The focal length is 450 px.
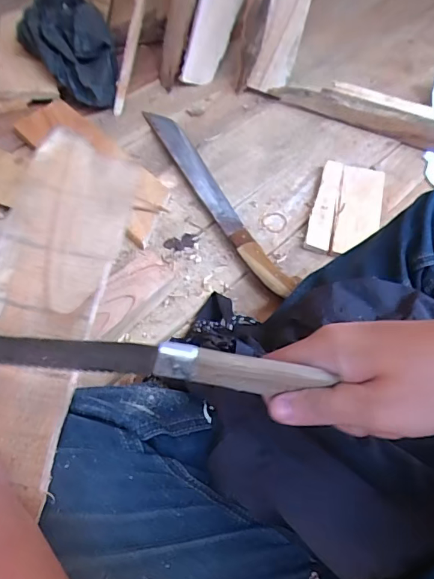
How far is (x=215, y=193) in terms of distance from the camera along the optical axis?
677mm

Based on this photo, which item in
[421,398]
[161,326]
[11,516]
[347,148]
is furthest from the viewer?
[347,148]

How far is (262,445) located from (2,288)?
195mm

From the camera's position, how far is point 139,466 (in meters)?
0.256

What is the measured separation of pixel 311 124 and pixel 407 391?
2.264 ft

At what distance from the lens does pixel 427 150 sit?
0.781m

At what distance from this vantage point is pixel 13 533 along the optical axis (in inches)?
6.88

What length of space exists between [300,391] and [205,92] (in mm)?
726

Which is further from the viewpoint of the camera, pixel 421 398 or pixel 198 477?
pixel 198 477

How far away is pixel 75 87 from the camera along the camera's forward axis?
2.408 ft

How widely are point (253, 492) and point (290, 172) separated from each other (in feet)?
1.900

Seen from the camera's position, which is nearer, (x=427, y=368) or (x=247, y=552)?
(x=427, y=368)

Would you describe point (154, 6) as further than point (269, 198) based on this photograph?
Yes

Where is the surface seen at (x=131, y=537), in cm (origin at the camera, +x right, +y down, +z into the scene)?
(-4.5, 13.3, 23.0)

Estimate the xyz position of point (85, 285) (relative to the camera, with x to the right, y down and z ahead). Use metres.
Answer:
(-0.090, -0.003, 0.305)

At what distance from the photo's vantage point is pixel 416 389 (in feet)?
0.686

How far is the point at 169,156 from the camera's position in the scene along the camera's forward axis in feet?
2.374

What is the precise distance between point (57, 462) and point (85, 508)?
0.030 meters

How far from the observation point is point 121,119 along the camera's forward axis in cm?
77.4

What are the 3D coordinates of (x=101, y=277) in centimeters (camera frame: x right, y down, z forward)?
(-8.1, -0.8, 31.1)

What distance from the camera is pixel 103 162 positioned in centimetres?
37.8

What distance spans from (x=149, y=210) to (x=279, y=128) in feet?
1.005

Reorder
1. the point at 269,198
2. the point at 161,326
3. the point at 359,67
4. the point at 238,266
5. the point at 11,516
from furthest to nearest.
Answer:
1. the point at 359,67
2. the point at 269,198
3. the point at 238,266
4. the point at 161,326
5. the point at 11,516
